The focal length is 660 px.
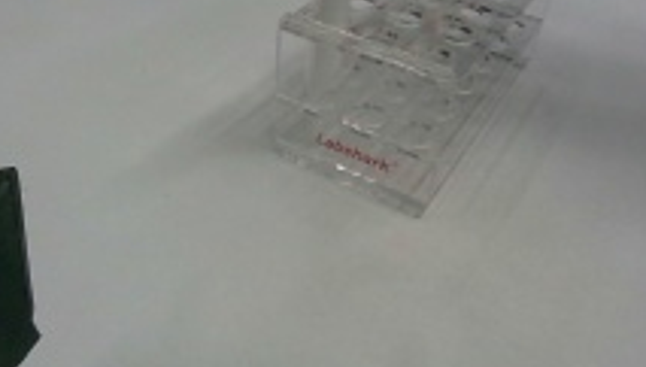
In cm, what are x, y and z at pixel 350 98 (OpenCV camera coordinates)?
(1.1, -3.7, 29.0)

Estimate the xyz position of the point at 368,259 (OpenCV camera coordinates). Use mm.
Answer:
(18, 31, 277)

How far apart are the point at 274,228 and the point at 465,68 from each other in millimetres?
104

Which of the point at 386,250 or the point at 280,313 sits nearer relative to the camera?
the point at 280,313

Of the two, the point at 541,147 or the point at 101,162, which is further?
the point at 541,147

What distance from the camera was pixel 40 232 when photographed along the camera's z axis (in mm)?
272

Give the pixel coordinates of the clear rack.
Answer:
(410,80)

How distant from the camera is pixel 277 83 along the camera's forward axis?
1.199 ft

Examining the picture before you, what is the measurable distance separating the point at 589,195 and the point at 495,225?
0.06 metres

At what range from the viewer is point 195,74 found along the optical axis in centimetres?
36.7

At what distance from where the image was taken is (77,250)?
0.875 ft

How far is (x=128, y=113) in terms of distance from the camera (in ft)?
1.10

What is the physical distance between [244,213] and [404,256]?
7.2 centimetres

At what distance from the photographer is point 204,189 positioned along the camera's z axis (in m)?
0.30

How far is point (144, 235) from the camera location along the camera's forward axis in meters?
0.28

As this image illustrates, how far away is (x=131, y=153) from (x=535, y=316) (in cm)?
19.4

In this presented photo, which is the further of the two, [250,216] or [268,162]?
[268,162]

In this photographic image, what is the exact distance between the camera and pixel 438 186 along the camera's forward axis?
312mm
